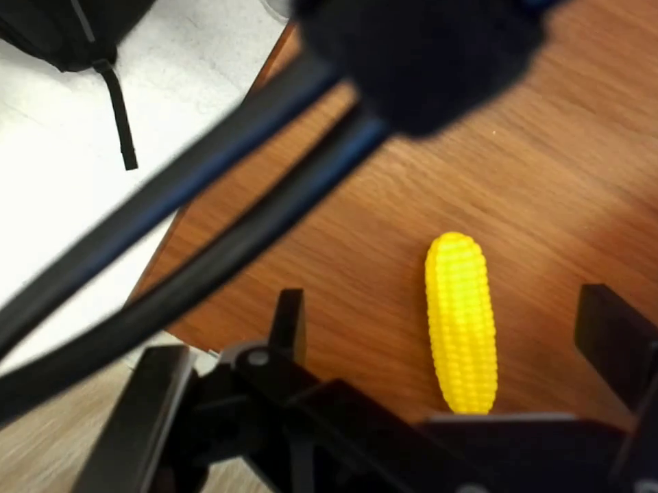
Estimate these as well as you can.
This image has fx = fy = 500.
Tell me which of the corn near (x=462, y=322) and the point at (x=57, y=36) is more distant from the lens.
the point at (x=57, y=36)
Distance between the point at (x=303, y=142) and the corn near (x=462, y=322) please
~4.6 inches
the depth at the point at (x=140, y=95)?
~41.2 inches
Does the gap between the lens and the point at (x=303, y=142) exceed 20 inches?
no
